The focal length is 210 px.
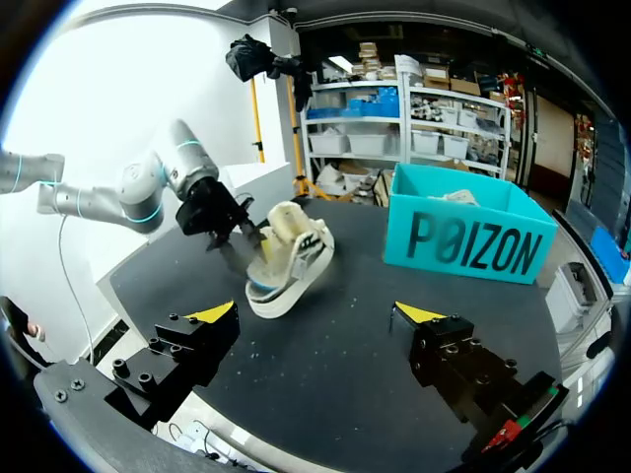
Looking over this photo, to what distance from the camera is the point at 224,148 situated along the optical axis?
1748mm

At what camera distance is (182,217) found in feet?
0.861

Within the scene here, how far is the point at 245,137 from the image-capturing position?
195.6cm

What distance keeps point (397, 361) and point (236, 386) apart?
9.11 inches

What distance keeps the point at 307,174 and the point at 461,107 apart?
81.51 inches

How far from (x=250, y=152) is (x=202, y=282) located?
6.564ft

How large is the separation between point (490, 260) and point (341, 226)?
400mm

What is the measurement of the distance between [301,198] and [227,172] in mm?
403

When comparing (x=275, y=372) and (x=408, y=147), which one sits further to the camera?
(x=408, y=147)

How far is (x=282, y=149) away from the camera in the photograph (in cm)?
226.3

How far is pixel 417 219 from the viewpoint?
1.132 feet

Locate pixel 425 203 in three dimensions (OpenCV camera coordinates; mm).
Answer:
(192, -52, 324)

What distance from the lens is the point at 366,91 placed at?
1.976 meters

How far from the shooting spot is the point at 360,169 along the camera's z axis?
2.435 metres

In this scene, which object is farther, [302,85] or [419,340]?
[302,85]

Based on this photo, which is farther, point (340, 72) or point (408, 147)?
point (340, 72)

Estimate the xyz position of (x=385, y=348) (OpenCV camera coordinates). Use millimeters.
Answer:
(102, 168, 260)

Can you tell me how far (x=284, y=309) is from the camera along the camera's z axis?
0.332 metres

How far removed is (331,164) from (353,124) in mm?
644

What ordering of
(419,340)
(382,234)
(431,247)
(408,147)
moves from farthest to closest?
(408,147) → (382,234) → (431,247) → (419,340)

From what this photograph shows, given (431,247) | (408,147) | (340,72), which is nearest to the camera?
(431,247)

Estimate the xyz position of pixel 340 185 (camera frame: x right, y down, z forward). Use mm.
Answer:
(324, -610, 2594)

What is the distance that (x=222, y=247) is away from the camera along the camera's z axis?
1.123ft
